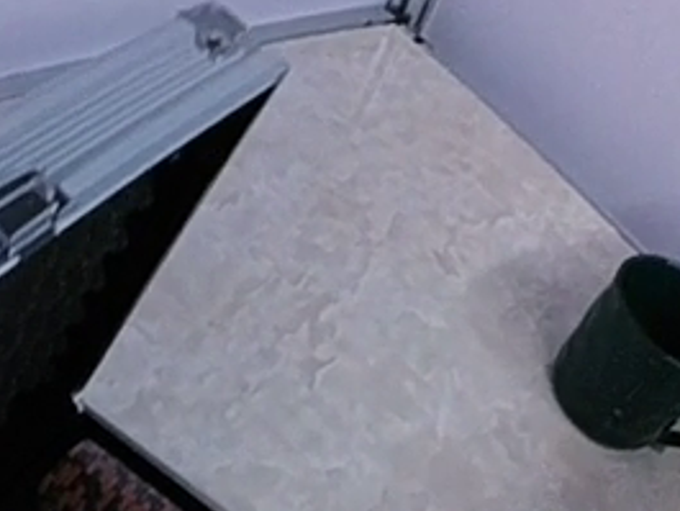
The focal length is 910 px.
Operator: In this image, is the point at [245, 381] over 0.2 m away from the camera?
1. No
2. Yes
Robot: 2
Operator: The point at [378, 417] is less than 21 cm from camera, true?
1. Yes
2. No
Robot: 2
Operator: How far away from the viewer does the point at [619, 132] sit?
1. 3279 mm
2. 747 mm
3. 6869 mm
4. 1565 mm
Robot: 2
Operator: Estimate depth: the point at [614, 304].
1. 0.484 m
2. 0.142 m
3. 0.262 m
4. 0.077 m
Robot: 1
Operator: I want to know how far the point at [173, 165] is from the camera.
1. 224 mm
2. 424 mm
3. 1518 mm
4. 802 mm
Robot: 1
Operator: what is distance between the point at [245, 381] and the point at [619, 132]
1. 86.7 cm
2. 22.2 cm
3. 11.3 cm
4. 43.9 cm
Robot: 4
